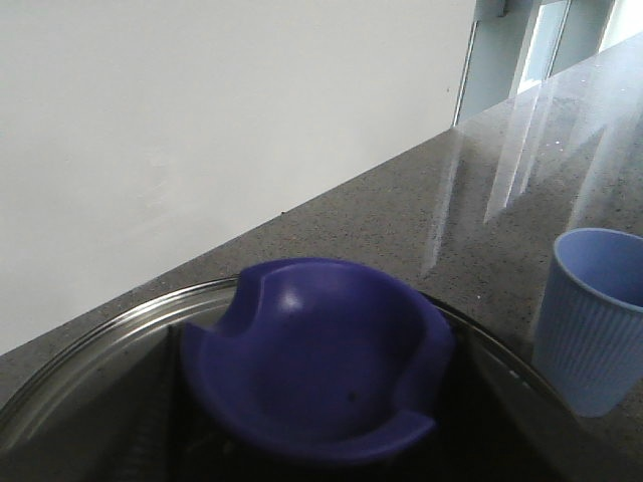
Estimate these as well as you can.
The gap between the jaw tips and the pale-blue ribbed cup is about 244 mm.
